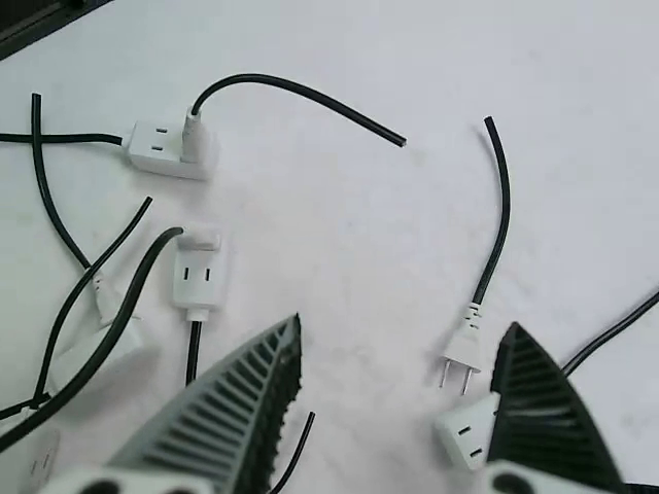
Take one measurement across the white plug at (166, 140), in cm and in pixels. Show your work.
True span ≈ 5.8 cm
Endpoints: (129, 136), (218, 147)
Span in pixels = √((218 − 129)² + (147 − 136)²) = 90 px
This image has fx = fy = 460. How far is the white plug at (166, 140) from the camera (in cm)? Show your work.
Distance = focal length × true span ÷ span in pixels = 460 × 5.8 ÷ 90 = 29.6 cm
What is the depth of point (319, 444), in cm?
26.2
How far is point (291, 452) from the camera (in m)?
0.26
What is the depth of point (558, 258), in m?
0.28
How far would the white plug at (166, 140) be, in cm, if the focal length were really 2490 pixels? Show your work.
Distance = focal length × true span ÷ span in pixels = 2490 × 5.8 ÷ 90 = 160.5 cm
